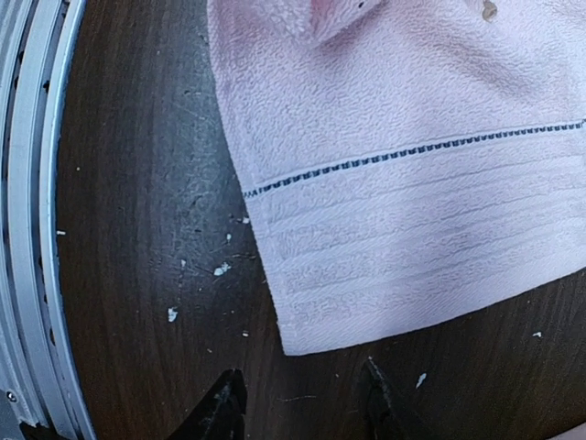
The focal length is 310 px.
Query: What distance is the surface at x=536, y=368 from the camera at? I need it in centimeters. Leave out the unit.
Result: 12.2
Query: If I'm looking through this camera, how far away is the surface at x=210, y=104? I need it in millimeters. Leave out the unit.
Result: 110
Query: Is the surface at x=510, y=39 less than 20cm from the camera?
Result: Yes.
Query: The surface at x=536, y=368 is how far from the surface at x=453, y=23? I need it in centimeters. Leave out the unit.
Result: 17.9
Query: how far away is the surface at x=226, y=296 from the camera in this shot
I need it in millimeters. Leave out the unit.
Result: 121
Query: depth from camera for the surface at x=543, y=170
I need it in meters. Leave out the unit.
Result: 0.108
